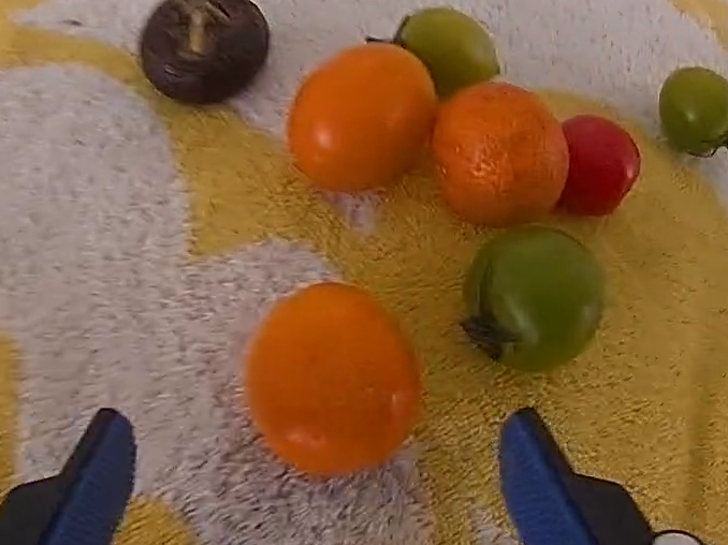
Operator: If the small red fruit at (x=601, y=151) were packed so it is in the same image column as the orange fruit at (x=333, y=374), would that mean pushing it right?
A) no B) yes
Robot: A
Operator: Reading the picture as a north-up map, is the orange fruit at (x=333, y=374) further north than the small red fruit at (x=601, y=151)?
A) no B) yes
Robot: A
